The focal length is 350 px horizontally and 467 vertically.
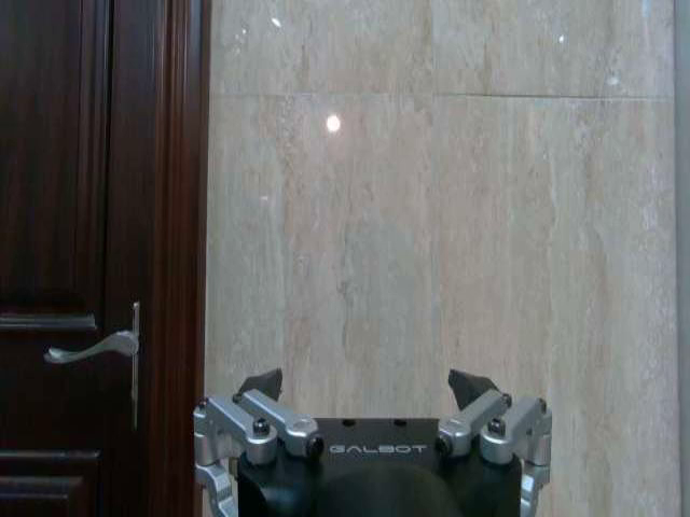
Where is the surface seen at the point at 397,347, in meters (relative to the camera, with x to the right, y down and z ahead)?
(0.051, 0.067, 0.378)

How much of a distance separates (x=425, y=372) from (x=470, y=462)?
25.7 centimetres

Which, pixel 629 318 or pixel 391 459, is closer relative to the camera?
pixel 391 459

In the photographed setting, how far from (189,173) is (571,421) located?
451 mm

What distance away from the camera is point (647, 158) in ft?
1.25

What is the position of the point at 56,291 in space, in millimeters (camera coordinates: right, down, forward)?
(-410, 28, 485)

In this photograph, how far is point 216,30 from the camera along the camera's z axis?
39.2cm

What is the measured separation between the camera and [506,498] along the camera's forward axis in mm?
118

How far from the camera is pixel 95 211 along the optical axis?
19.15 inches

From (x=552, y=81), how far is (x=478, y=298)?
0.20m

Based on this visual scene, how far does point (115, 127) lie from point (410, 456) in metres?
0.54

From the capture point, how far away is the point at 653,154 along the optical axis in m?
0.38

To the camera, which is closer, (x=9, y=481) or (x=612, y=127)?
(x=612, y=127)

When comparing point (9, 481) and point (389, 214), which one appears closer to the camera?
point (389, 214)

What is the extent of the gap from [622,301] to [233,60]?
0.47 metres

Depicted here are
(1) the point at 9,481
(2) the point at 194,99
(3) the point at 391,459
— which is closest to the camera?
(3) the point at 391,459

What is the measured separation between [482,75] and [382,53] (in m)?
0.11

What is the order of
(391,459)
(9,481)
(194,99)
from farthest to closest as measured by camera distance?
(9,481) → (194,99) → (391,459)

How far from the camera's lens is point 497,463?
0.12 metres

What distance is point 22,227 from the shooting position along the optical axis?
488 mm

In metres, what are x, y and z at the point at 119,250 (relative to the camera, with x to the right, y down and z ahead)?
(-0.320, -0.015, 0.484)

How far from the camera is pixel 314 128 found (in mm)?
387

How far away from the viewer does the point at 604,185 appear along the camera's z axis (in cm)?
38.1
